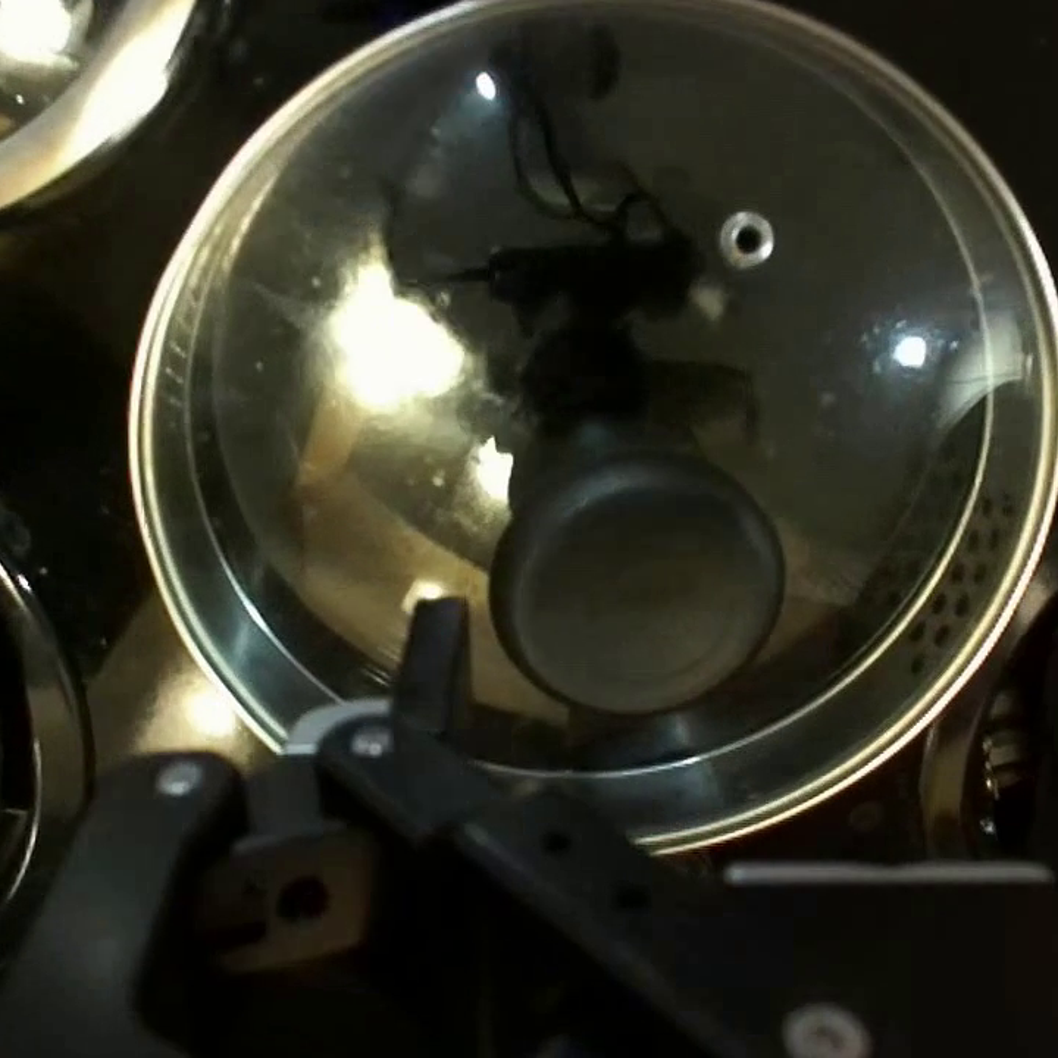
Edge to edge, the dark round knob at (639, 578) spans 2.0in.
